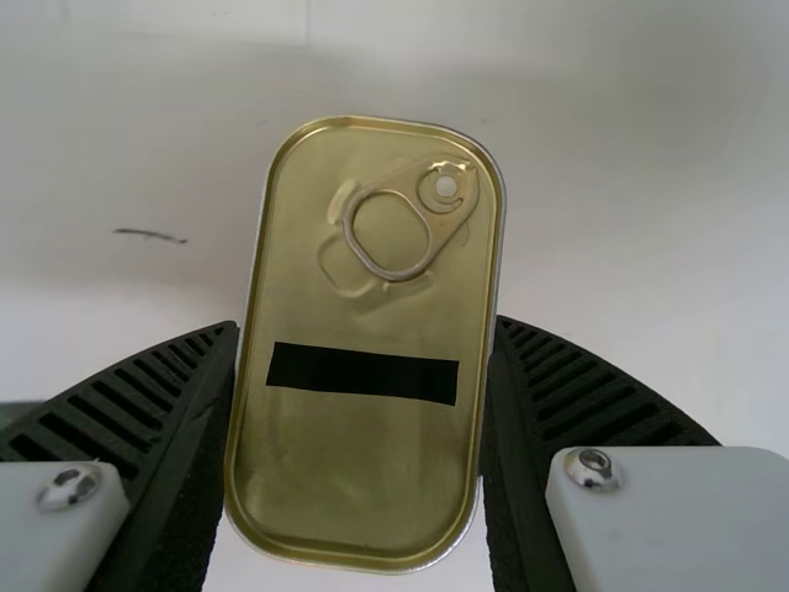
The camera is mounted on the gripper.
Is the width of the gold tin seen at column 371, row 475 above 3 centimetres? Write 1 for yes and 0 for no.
1

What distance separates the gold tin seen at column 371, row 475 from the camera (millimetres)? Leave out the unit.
109

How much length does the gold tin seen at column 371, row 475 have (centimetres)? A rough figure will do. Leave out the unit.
10

